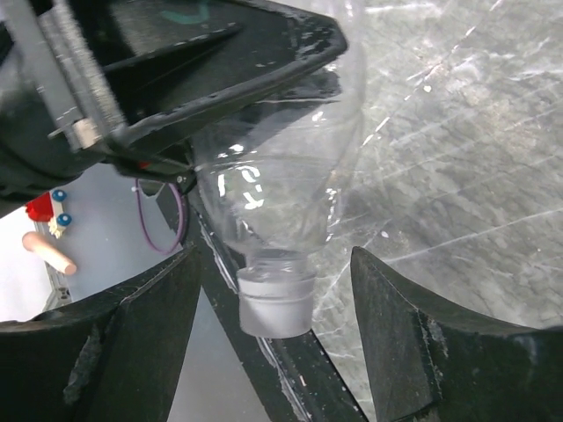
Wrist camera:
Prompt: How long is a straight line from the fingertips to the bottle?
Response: 40 mm

